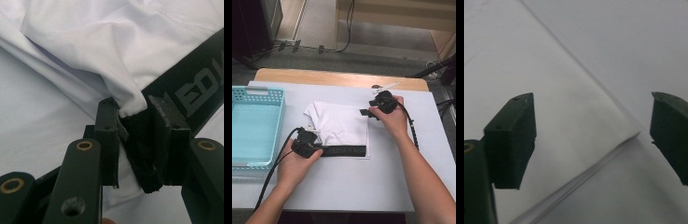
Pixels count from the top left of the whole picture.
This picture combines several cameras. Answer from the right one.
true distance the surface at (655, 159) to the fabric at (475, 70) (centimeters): 14.6
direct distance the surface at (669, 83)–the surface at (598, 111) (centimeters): 5.5
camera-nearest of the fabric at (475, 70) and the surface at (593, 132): surface at (593, 132)
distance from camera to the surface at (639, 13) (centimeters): 17.3
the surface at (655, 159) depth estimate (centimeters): 12.4
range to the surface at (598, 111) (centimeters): 13.7
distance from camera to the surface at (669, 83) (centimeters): 14.4
